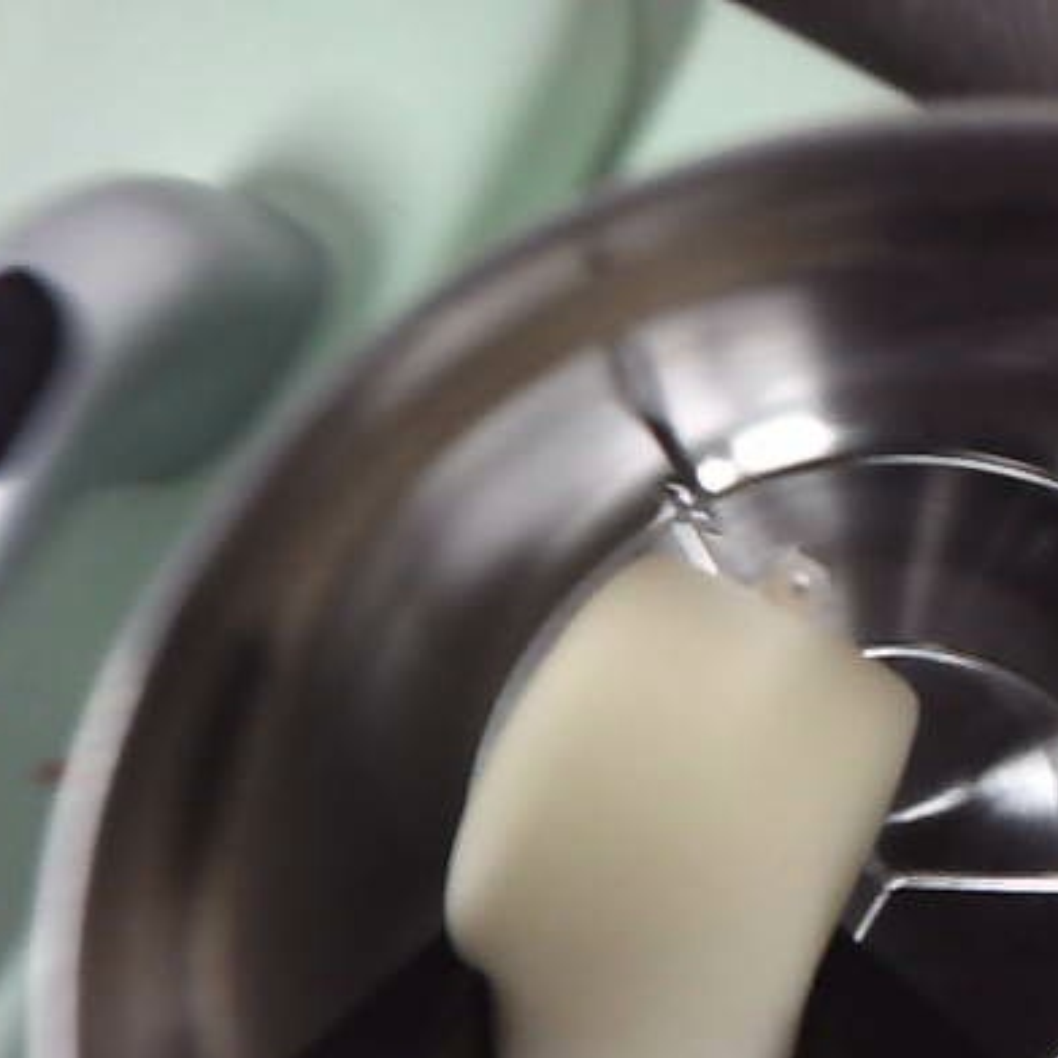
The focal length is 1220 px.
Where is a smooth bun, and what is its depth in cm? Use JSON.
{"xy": [672, 897], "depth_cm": 9.5}
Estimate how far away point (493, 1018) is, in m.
0.099
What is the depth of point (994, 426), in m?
0.162
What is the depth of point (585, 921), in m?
0.095
